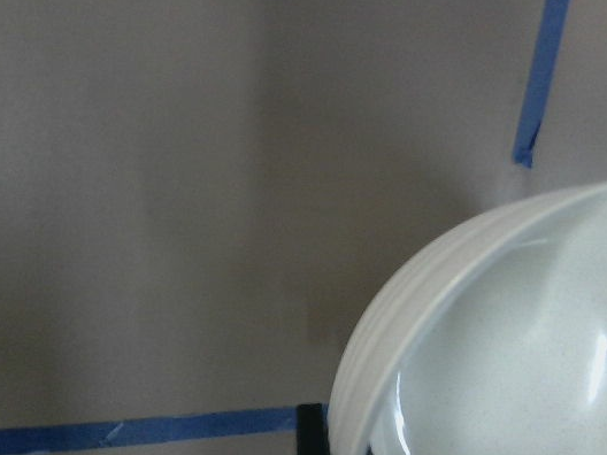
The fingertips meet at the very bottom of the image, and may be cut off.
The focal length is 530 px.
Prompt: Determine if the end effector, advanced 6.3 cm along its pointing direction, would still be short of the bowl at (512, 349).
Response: No.

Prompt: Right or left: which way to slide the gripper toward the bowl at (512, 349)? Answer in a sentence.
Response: Pretty sure it's right.

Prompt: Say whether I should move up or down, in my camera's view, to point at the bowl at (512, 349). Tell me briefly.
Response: Up from the camera's view.

